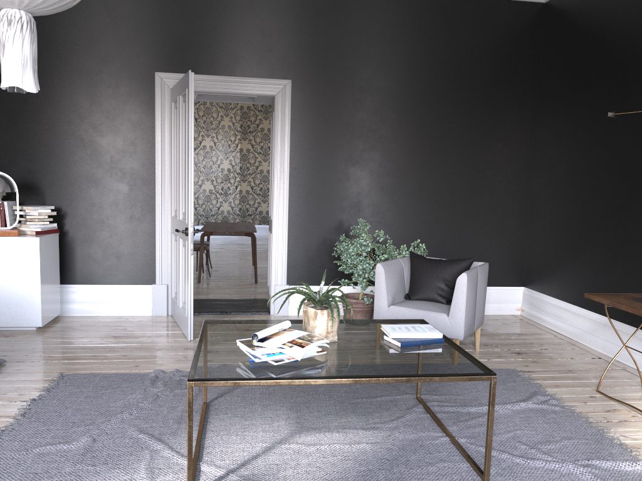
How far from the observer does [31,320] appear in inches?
203

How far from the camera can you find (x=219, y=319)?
5.88 metres

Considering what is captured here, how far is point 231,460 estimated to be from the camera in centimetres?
288

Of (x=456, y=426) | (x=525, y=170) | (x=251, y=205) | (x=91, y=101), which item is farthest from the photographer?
(x=251, y=205)

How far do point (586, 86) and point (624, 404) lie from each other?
3.15 m

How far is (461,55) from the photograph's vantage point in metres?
6.10

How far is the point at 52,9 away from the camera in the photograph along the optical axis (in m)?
2.80

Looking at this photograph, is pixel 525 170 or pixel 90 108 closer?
pixel 90 108

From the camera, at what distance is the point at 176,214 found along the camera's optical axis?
565cm

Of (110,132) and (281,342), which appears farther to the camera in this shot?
(110,132)

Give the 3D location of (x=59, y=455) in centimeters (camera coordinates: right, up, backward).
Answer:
(-135, -105, -287)

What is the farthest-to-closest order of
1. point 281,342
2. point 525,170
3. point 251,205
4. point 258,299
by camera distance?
point 251,205 → point 258,299 → point 525,170 → point 281,342

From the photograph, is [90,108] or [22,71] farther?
[90,108]

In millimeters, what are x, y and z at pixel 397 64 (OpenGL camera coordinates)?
(824, 2022, -6011)

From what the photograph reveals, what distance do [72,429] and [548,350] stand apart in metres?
3.99

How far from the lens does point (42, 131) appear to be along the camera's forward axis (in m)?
5.59

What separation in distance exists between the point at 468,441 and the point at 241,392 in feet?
5.04

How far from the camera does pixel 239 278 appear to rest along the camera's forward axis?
27.7 feet

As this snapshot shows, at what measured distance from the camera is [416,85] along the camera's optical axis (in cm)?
607

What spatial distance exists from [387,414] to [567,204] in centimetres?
338

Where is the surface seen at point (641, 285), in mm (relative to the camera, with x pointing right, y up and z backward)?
(2667, -286, -4631)

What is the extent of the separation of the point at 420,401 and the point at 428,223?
2940 mm

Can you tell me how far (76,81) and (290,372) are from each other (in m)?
4.42
